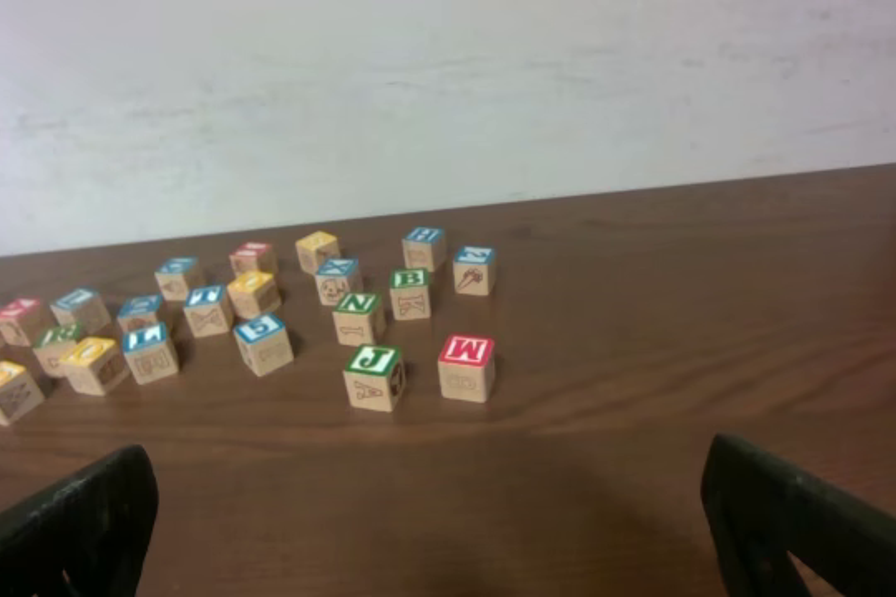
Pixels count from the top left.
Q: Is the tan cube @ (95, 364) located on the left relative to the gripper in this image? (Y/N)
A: Y
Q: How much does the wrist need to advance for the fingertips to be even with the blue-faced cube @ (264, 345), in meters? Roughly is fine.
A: 0.26 meters
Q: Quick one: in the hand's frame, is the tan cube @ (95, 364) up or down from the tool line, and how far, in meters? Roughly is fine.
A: 0.13 meters down
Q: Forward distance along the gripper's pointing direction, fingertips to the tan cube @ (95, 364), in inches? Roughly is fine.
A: 10 inches
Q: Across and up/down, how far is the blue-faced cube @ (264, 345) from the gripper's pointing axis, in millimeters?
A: 111 millimeters to the left / 118 millimeters down
